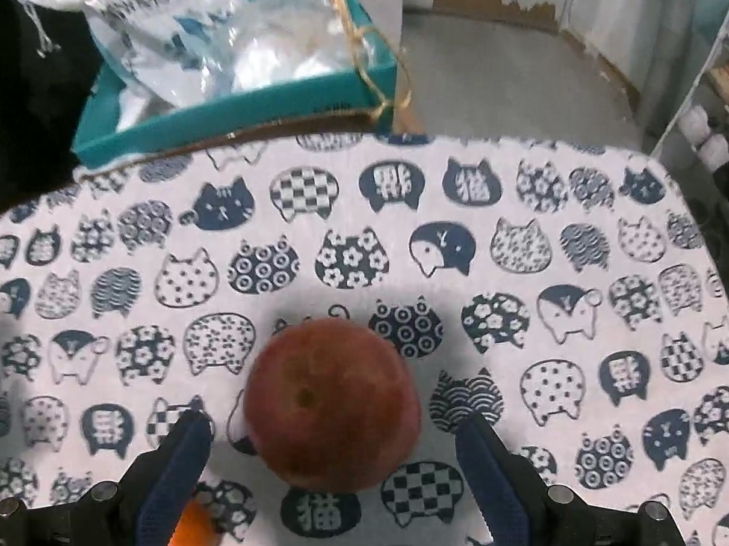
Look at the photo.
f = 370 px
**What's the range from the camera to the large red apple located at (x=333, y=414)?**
12.6 centimeters

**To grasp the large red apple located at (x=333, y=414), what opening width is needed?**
6.6 centimeters

